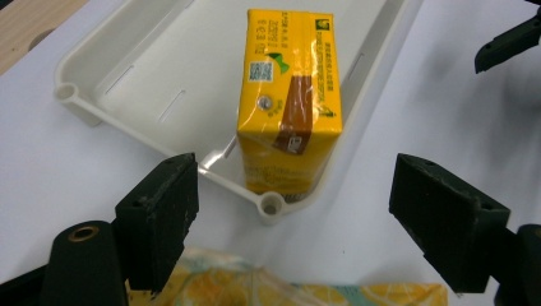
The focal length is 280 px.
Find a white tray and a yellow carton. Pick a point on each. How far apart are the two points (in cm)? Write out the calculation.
White tray: pixel (149, 75), depth ≈ 24.4 cm
Yellow carton: pixel (290, 110), depth ≈ 10.7 cm
Offset in the image plane ≈ 12.6 cm
Depth offset = 24.4 − 10.7 = 13.7 cm
Total distance = √(offset in the image plane² + depth offset²) = √(12.6² + 13.7²) = 18.6 cm
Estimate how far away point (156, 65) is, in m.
0.248
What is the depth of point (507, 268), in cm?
6.3
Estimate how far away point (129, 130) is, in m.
0.183
